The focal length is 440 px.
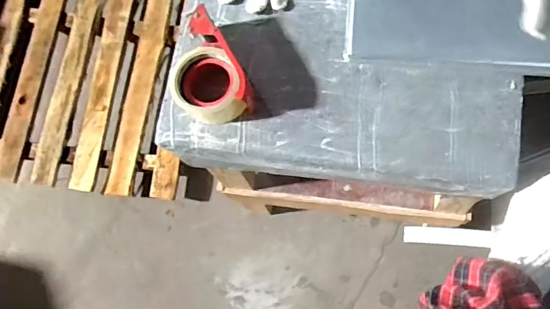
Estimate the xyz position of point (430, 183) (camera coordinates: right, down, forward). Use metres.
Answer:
(0.213, 0.039, 0.571)

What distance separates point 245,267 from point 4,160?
639mm

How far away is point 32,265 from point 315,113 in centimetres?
98.3

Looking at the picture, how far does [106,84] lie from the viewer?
4.114 feet

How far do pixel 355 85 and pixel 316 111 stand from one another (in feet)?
0.218

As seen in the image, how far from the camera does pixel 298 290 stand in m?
1.117

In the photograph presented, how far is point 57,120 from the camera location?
1.241m

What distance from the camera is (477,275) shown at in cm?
32.9

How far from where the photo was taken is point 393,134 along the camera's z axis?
0.585m

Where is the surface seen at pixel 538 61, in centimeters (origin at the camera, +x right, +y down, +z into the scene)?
(35.6, -12.7, 54.9)

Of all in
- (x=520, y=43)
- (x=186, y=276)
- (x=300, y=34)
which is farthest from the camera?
(x=186, y=276)

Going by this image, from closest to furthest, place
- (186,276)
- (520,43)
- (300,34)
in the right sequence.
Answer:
1. (520,43)
2. (300,34)
3. (186,276)

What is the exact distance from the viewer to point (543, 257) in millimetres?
334

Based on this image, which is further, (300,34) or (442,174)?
(300,34)

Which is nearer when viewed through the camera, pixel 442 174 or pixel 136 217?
pixel 442 174

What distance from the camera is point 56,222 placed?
1.211 metres

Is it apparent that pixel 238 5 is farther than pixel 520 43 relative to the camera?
Yes

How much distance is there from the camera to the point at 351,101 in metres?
0.608

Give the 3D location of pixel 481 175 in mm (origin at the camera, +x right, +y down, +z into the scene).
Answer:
(277, 28, 550)

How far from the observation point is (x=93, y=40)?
130.0cm

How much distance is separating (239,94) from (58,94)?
0.839 metres

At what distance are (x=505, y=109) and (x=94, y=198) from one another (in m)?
1.019

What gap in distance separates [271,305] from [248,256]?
140mm
